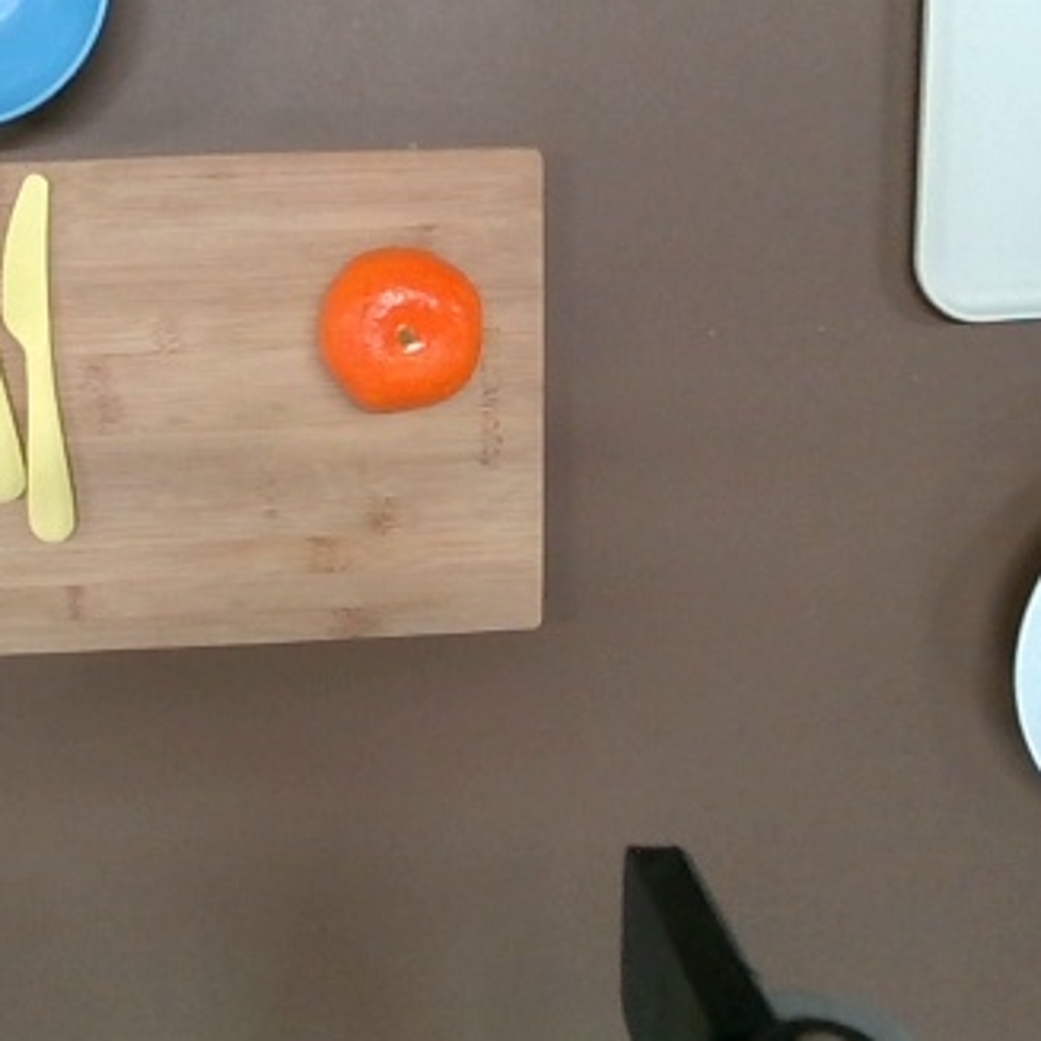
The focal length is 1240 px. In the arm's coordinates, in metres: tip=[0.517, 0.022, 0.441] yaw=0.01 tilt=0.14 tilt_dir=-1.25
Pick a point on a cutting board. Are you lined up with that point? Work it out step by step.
Cutting board: at (256, 507)
Where the gripper would land: (278, 334)
Offset right in the picture ≈ -0.014 m
Offset up in the picture ≈ -0.085 m
Picture right, in the arm's axes = (cos(yaw), sin(yaw)) = (cos(0.01), sin(0.01)) = (1.000, 0.010)
Picture up, in the arm's axes = (-sin(yaw), cos(yaw)) = (-0.010, 1.000)
Move = offset right * picture right + offset up * picture up = -0.014 * (1.000, 0.010) + (-0.085) * (-0.010, 1.000) = (-0.013, -0.085) m
Target = tip + move = (0.517, 0.022) + (-0.013, -0.085) = (0.504, -0.063) m
Distance to move = sqrt((-0.013)^2 + (-0.085)^2) = 0.086 m
Lined up (within 0.02 m)? 0.086 >= 0.02, so no
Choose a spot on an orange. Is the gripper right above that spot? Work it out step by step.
Orange: at (399, 323)
Where the gripper would land: (278, 334)
Offset right in the picture ≈ 0.052 m
Offset up in the picture ≈ 0.012 m
Picture right, in the arm's axes = (cos(yaw), sin(yaw)) = (cos(0.01), sin(0.01)) = (1.000, 0.010)
Picture up, in the arm's axes = (-sin(yaw), cos(yaw)) = (-0.010, 1.000)
Move = offset right * picture right + offset up * picture up = 0.052 * (1.000, 0.010) + 0.012 * (-0.010, 1.000) = (0.052, 0.013) m
Target = tip + move = (0.517, 0.022) + (0.052, 0.013) = (0.569, 0.035) m
Distance to move = sqrt(0.052^2 + 0.013^2) = 0.054 m
Lined up (within 0.02 m)? 0.054 >= 0.02, so no
